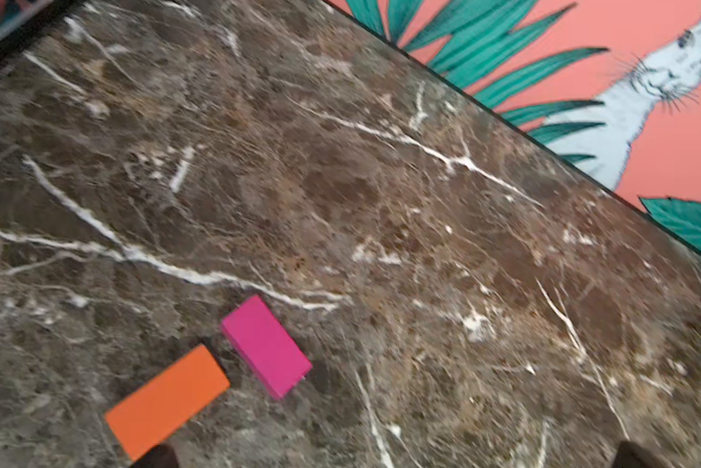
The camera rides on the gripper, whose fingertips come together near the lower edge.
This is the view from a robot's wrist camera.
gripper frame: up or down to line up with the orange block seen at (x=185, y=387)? Down.
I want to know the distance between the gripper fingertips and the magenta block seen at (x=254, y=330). 21.5cm.
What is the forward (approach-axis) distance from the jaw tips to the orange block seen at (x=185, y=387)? 12.7cm.
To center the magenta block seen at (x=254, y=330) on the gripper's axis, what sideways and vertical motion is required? 8.9cm to the left; 10.5cm down.
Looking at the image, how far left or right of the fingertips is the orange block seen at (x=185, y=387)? 12.0cm to the left.
